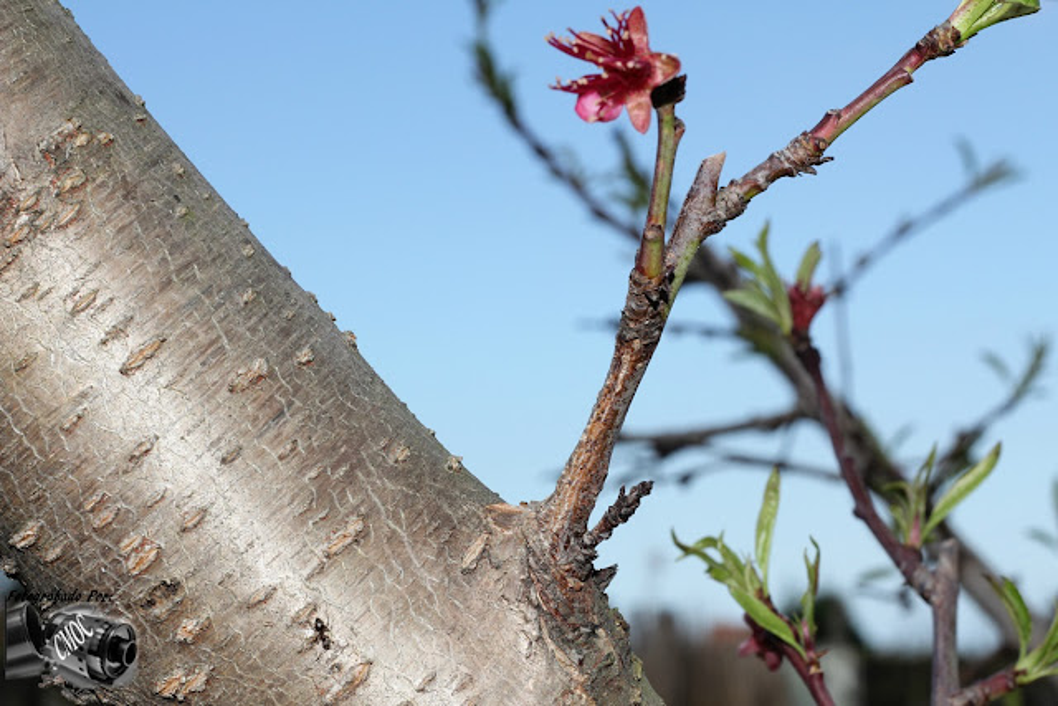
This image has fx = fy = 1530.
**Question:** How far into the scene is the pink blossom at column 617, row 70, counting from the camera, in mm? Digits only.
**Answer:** 297

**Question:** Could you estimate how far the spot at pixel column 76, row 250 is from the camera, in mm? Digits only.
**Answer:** 337

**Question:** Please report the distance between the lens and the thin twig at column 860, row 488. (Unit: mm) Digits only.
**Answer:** 437

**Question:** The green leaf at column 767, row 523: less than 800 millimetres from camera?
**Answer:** Yes.

